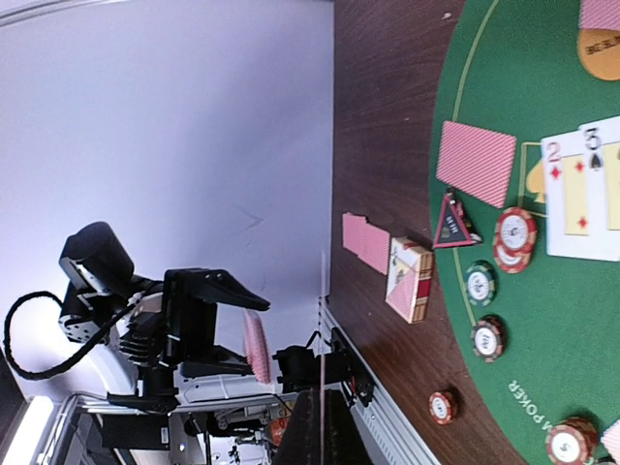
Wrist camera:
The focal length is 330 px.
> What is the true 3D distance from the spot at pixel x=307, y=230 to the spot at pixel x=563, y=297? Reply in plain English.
The Euclidean distance from the spot at pixel x=307, y=230 to the spot at pixel x=563, y=297 measures 596 millimeters.
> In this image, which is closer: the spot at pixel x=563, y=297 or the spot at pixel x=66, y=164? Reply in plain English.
Between the spot at pixel x=563, y=297 and the spot at pixel x=66, y=164, the one closer to the camera is the spot at pixel x=563, y=297.
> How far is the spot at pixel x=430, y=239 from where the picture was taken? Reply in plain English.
Looking through the camera, the spot at pixel x=430, y=239 is about 363 millimeters away.
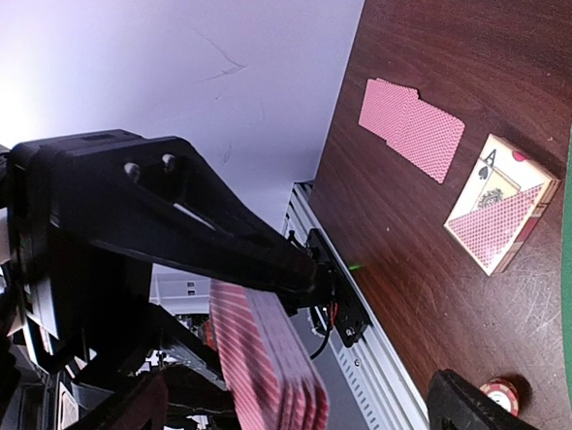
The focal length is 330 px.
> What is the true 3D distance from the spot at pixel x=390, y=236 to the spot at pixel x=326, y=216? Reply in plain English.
The Euclidean distance from the spot at pixel x=390, y=236 to the spot at pixel x=326, y=216 measures 161 millimeters.
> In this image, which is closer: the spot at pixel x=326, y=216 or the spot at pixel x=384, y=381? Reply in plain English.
Between the spot at pixel x=326, y=216 and the spot at pixel x=384, y=381, the one closer to the camera is the spot at pixel x=384, y=381.
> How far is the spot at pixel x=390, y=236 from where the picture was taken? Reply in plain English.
Looking through the camera, the spot at pixel x=390, y=236 is about 369 millimeters away.
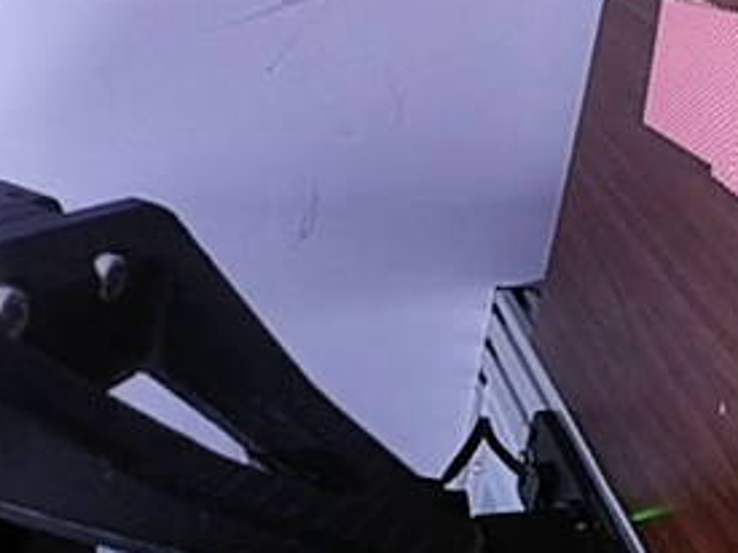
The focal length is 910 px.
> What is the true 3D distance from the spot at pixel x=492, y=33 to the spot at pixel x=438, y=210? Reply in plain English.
The Euclidean distance from the spot at pixel x=492, y=33 to the spot at pixel x=438, y=210 measures 127 millimeters.
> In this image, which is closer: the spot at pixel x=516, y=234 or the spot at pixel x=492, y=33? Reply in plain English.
Between the spot at pixel x=516, y=234 and the spot at pixel x=492, y=33, the one closer to the camera is the spot at pixel x=492, y=33.
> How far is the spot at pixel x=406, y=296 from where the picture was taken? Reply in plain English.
Looking through the camera, the spot at pixel x=406, y=296 is about 635 millimeters away.
